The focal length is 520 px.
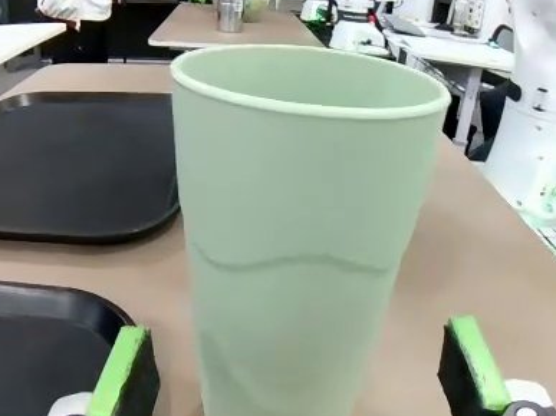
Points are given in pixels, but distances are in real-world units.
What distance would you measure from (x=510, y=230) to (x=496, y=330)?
14.6 centimetres

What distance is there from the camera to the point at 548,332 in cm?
29.7

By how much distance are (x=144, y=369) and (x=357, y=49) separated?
5.841 feet

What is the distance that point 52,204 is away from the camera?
38.6 centimetres

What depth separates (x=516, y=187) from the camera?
741 mm

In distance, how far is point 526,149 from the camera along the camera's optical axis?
2.368ft

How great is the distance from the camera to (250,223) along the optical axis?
0.14 metres

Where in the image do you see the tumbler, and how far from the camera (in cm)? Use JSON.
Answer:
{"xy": [306, 271], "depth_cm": 14.7}

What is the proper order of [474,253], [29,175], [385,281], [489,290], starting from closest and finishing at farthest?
[385,281] → [489,290] → [474,253] → [29,175]

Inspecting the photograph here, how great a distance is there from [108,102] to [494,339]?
52.5cm

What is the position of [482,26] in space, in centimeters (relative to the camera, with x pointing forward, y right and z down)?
(406.9, 175.8, -156.8)

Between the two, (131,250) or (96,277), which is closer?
(96,277)

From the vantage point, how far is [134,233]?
1.152 ft

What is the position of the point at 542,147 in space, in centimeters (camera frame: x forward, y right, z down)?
(71.0, 39.7, -9.0)

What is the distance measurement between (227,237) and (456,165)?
44.8cm

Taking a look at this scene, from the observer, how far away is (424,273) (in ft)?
1.16

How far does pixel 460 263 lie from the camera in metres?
0.37

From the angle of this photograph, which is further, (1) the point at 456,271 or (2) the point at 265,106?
(1) the point at 456,271
